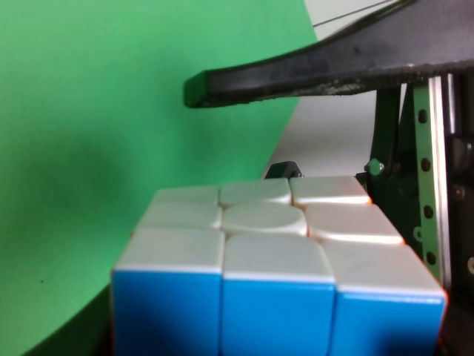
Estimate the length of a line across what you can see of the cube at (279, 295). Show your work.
True size ≈ 1.7 cm
Endpoints: (221, 294), (333, 297)
Size in the image = √((333 - 221)² + (297 - 294)²) = 112 px
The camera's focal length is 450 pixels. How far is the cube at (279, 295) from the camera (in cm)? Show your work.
Distance = focal length × true size / size in the image = 450 × 1.7 / 112 = 6.8 cm
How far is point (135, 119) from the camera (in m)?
0.38
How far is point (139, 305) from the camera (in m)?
0.07
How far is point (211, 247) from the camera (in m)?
0.08
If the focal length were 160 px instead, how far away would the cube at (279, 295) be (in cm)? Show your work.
Distance = focal length × true size / size in the image = 160 × 1.7 / 112 = 2.4 cm
